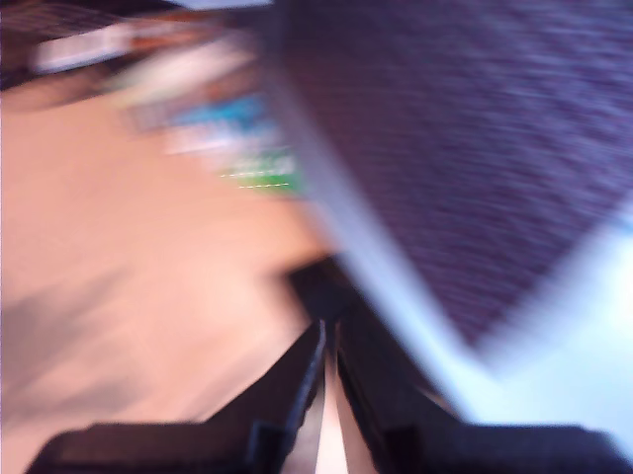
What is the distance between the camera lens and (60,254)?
0.494 metres

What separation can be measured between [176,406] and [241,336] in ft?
0.280

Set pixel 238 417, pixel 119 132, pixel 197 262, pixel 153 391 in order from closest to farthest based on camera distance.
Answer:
pixel 238 417 → pixel 153 391 → pixel 197 262 → pixel 119 132

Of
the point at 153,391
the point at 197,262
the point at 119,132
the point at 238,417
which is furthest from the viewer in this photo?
the point at 119,132

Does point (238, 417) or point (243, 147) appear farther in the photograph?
point (243, 147)

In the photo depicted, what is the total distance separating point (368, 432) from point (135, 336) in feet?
1.364

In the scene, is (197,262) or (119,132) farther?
(119,132)

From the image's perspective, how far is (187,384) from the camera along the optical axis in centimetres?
41.9

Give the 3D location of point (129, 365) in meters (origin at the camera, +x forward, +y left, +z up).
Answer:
(0.426, 0.182, -0.122)

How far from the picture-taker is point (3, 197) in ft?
1.754

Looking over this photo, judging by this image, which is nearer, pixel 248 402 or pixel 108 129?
pixel 248 402

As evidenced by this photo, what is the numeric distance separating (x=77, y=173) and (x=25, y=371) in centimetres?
25.2

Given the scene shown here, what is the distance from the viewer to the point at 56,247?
1.635 ft

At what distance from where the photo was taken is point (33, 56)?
0.657 meters

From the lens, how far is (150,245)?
507mm

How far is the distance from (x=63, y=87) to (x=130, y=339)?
1.396 feet

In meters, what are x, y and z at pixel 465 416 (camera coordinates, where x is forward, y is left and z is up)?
(0.296, -0.093, -0.118)

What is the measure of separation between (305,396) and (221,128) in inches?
20.50

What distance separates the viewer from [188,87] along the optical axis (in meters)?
0.592

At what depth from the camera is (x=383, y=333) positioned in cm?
45.4

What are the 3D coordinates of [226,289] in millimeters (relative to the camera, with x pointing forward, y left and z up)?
(480, 102, -57)

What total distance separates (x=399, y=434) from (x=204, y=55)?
2.172 feet

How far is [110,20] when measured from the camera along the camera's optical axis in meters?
0.707
